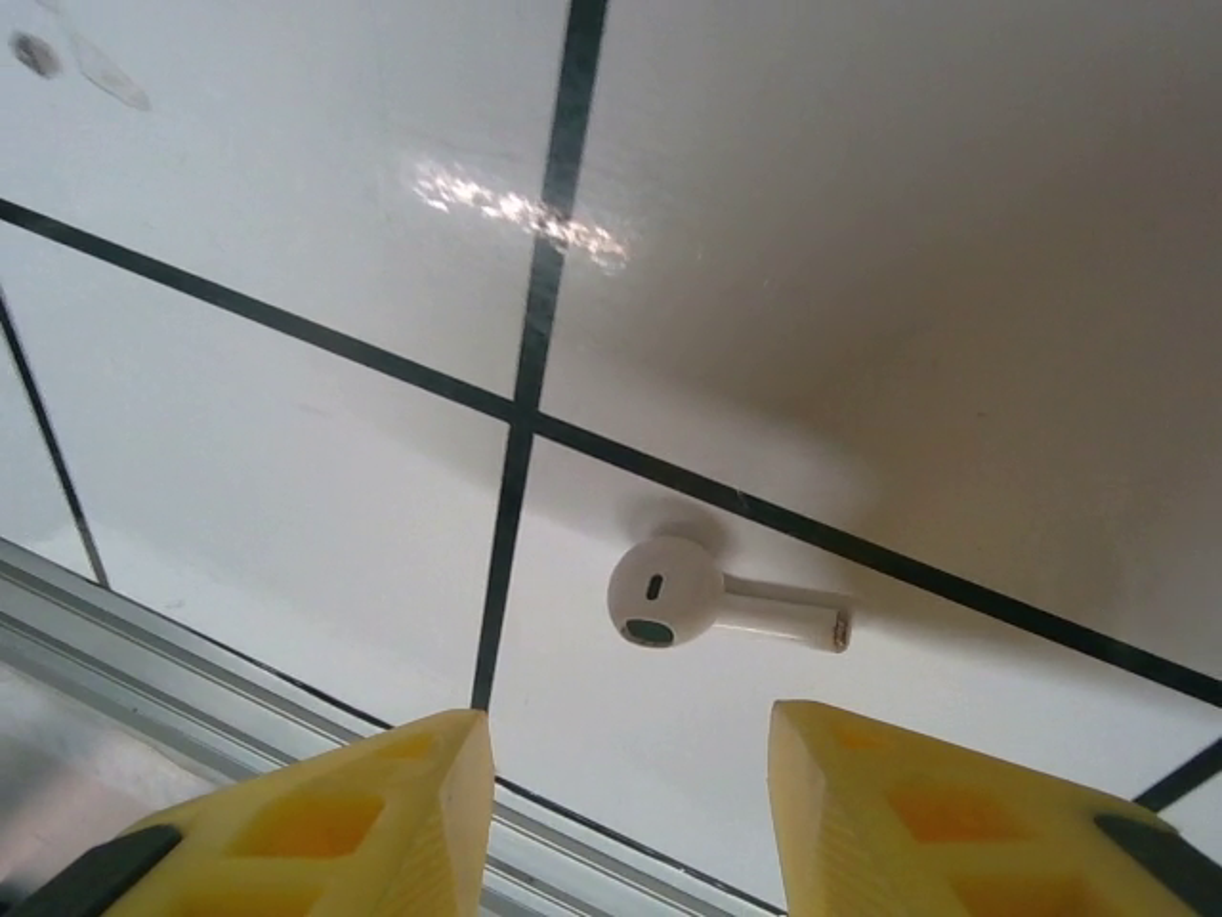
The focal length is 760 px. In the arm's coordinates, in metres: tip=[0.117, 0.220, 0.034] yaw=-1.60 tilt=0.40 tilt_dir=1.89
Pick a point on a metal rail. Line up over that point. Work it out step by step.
Metal rail: pixel (115, 661)
Going straight down, the gripper lands at: (667, 653)
Error right in the picture ≈ -0.162 m
Error up in the picture ≈ -0.076 m
Picture right, in the arm's axes = (cos(yaw), sin(yaw)) = (cos(-1.60), sin(-1.60)) = (-0.029, -1.000)
Picture up, in the arm's axes = (-sin(yaw), cos(yaw)) = (1.000, -0.029)
Move = error right × picture right + error up × picture up = -0.162 × (-0.029, -1.000) + (-0.076) × (1.000, -0.029) = (-0.071, 0.164) m
New position = tip + move = (0.117, 0.220) + (-0.071, 0.164) = (0.046, 0.384) m
Length of the move = √((-0.071)² + 0.164²) = 0.179 m
Already lined up (within 0.02 m)? 0.179 ≥ 0.02, so no
